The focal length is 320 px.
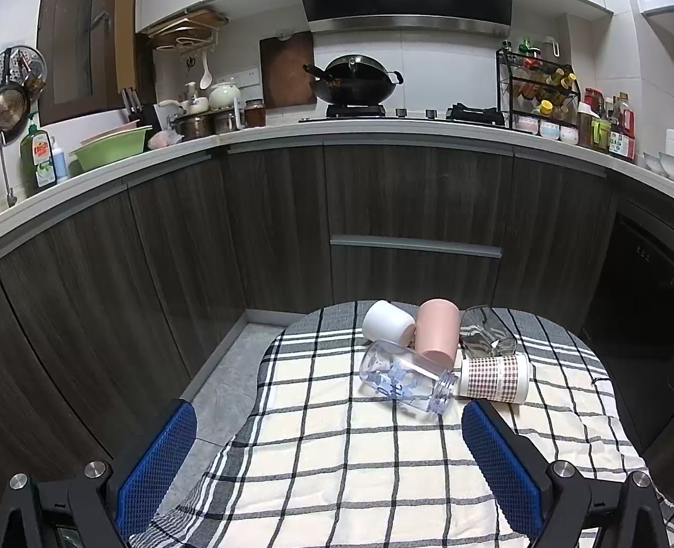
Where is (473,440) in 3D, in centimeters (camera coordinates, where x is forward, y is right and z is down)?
(9.4, 4.9, 5.7)

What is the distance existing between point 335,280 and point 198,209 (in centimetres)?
54.8

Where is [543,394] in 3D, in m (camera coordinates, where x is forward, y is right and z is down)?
(0.386, 0.314, 0.170)

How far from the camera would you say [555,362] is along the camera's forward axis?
441 mm

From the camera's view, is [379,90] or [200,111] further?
[200,111]

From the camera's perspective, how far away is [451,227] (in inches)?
38.95

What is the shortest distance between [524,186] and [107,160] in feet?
4.492

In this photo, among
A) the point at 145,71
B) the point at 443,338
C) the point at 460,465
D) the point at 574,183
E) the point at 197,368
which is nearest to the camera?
the point at 460,465

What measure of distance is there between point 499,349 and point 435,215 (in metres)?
0.658

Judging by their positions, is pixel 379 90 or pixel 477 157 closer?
pixel 477 157

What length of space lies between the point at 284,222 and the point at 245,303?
42.3 cm

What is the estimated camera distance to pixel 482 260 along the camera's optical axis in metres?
1.007

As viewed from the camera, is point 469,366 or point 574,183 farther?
point 574,183

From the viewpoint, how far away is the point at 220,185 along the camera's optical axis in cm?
107.2

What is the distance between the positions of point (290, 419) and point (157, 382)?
24.67 inches

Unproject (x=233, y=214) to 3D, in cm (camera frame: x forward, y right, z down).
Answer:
(114.6, -38.2, -22.7)

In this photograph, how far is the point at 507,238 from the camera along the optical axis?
3.119 ft

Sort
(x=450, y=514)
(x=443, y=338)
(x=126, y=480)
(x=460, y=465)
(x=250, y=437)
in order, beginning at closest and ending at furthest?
(x=126, y=480) → (x=450, y=514) → (x=460, y=465) → (x=250, y=437) → (x=443, y=338)

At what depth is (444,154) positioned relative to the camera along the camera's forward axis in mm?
889

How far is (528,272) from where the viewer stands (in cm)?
97.7

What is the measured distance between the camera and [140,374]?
28.55 inches

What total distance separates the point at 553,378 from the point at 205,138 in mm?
1113

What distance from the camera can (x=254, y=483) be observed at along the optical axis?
0.299 metres
